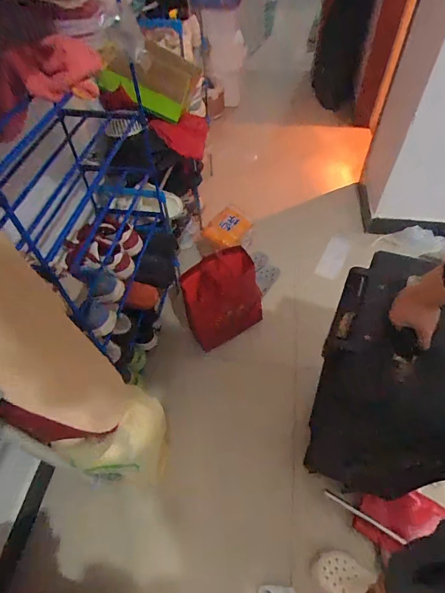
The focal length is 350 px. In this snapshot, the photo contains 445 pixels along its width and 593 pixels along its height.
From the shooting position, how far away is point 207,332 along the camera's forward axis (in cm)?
144.0

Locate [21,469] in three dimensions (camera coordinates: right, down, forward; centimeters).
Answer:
(-60.0, 51.4, 102.9)

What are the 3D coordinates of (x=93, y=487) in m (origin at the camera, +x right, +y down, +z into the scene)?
(-0.423, 0.628, 1.135)

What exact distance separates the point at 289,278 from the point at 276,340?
1.141 feet

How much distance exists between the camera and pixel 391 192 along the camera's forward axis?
1.622m

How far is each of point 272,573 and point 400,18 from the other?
201.2 cm

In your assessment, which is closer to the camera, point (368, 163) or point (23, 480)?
point (23, 480)

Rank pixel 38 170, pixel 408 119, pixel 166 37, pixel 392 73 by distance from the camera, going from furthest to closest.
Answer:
pixel 408 119
pixel 392 73
pixel 166 37
pixel 38 170

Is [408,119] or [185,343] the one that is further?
[408,119]

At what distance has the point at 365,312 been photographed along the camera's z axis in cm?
70.3

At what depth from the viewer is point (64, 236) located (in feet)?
3.616

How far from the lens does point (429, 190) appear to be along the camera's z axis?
5.298 feet

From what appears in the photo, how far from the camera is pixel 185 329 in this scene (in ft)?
4.502

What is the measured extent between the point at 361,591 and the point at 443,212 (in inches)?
63.68

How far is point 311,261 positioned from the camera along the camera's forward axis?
1.728 meters

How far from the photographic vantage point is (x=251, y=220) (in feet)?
5.463

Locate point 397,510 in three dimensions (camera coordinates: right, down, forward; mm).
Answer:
(511, 623, 1007)

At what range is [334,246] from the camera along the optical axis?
1764 millimetres

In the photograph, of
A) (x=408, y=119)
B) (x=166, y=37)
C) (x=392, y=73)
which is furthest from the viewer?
(x=408, y=119)

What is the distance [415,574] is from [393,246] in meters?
1.582

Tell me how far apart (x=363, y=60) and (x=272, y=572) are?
6.610 feet

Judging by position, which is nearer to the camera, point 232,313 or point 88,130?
point 88,130

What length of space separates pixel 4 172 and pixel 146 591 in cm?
120.2
